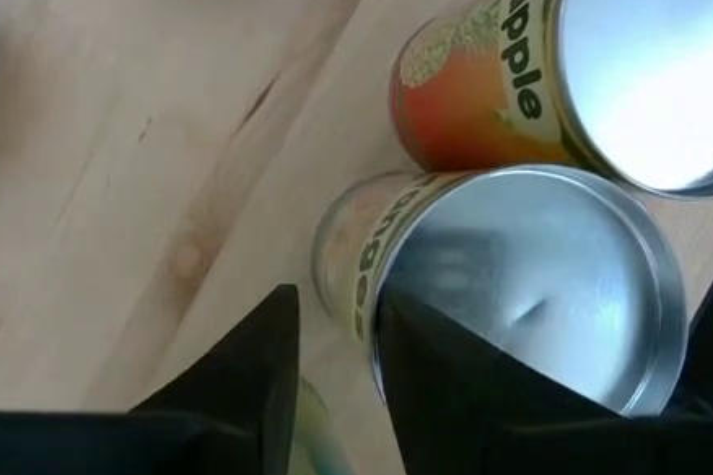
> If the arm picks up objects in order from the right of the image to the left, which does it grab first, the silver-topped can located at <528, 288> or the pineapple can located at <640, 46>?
the pineapple can
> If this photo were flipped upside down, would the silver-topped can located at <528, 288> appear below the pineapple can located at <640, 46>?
no
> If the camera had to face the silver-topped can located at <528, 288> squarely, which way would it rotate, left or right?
right
